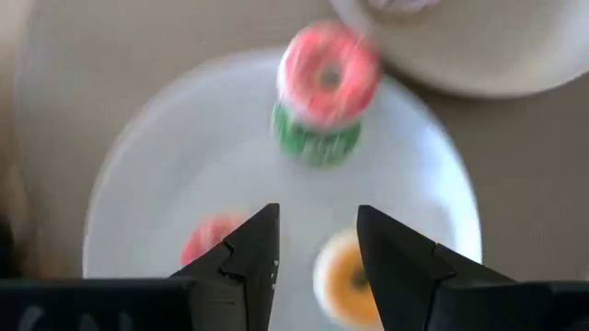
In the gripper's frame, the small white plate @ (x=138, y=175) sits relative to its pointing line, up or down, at 2 millimetres up.
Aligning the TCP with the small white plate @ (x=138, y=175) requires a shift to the left.
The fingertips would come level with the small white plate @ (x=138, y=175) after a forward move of 41 millimetres.
